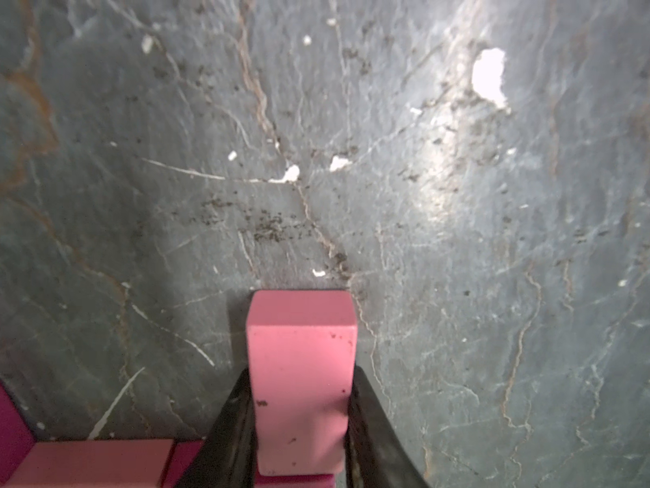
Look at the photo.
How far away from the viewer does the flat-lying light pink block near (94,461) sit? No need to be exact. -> 9 cm
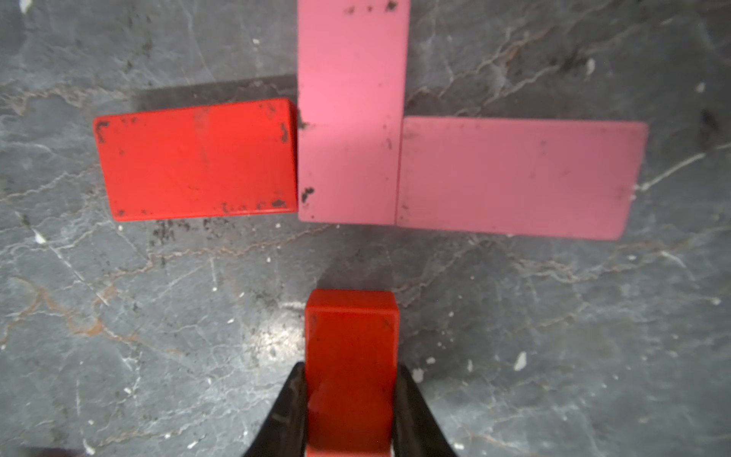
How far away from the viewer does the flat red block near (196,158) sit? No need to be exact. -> 8 cm
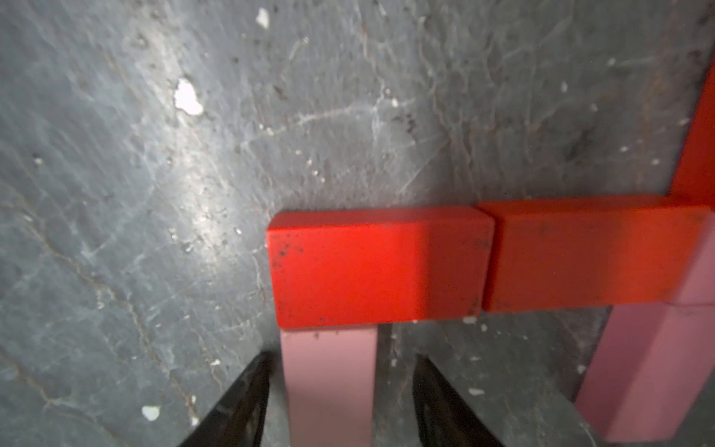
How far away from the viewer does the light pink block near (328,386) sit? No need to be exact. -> 8 cm
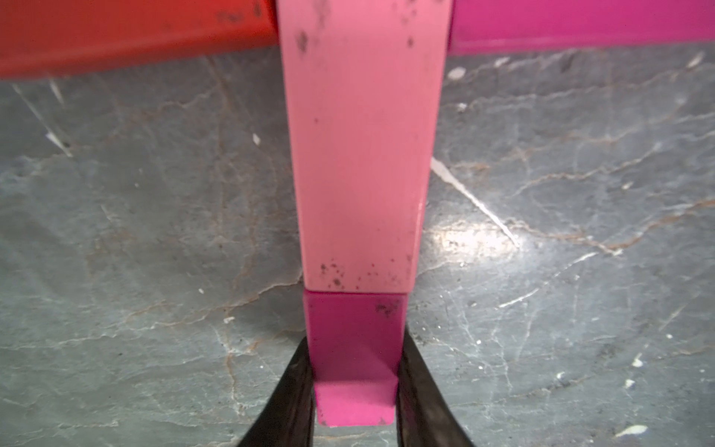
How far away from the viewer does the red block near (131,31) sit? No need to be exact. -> 4 cm
